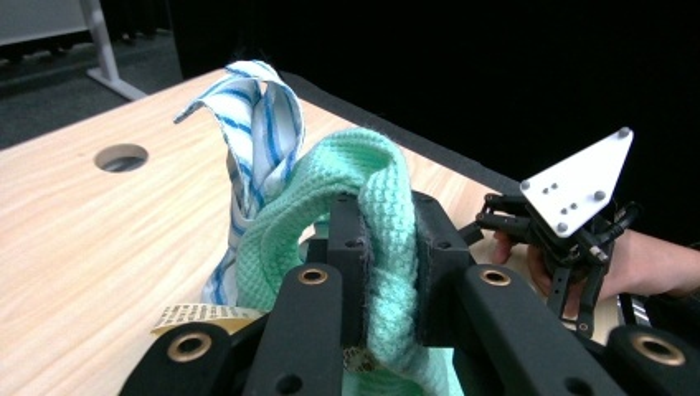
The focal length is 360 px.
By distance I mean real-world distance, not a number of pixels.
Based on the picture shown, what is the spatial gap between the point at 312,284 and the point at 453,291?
3.1 cm

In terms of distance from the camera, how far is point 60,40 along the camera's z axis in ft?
5.648

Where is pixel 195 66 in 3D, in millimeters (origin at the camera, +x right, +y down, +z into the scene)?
(-631, -539, 1469)

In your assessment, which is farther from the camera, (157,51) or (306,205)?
(157,51)

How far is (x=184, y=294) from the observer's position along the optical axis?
28.0cm

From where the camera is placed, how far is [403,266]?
85 millimetres

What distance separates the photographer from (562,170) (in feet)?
0.876

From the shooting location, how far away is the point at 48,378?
0.732ft

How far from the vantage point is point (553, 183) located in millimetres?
266

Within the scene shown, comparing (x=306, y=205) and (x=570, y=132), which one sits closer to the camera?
(x=306, y=205)

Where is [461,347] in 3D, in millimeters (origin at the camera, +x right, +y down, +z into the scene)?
(24, 31, 74)

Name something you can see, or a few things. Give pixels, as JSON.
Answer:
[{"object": "green weave", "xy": [375, 240]}, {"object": "striped cloth", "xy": [256, 124]}]

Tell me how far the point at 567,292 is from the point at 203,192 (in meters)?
0.342

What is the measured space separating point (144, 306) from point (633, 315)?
0.443 metres

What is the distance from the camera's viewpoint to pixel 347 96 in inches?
58.13

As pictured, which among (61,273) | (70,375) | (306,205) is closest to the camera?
(306,205)

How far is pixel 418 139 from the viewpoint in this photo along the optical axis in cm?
144.0

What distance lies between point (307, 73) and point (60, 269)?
1.376 metres
